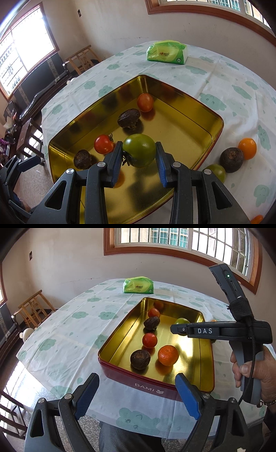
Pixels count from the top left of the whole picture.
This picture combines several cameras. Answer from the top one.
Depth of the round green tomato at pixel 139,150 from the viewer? About 98 millimetres.
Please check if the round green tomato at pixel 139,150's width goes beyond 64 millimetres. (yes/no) No.
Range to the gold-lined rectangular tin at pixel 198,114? Around 143 millimetres.
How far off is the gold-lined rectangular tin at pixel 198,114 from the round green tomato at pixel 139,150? About 107 millimetres.
